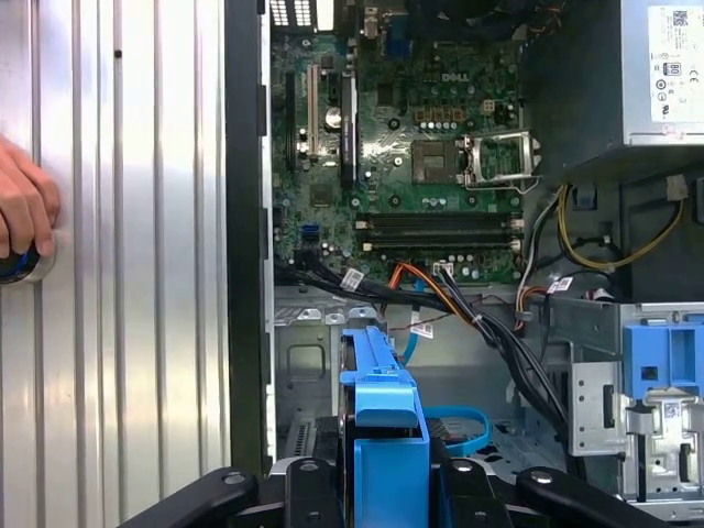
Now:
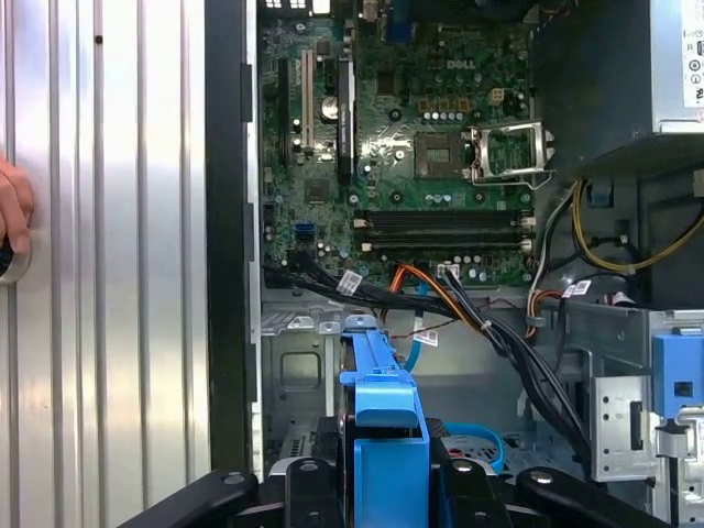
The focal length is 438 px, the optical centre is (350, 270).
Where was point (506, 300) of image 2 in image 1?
[497, 296]
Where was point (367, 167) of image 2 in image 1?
[368, 173]
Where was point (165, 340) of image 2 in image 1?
[181, 335]
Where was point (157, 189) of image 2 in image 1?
[173, 192]
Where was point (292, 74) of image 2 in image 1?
[298, 86]
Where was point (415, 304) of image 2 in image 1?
[412, 299]
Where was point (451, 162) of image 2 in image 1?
[446, 168]
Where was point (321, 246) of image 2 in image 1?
[325, 246]
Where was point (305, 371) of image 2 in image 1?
[310, 362]
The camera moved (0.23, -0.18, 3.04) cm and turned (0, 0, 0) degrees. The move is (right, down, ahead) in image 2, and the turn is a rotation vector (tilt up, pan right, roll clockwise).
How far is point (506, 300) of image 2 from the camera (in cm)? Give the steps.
Same point in image 1: (497, 296)
Lens distortion: small
Without the rotation = (497, 296) rotated by (0, 0, 0) degrees = (497, 296)
Shift in x = 497 − 506 = -9 px, too small to triangulate
Estimated depth ≈ 40.3 cm
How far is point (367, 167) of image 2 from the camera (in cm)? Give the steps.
Same point in image 1: (368, 173)
Lens distortion: small
Without the rotation = (368, 173) rotated by (0, 0, 0) degrees = (368, 173)
Shift in y = 173 − 167 = 6 px, too small to triangulate
Estimated depth ≈ 38.3 cm
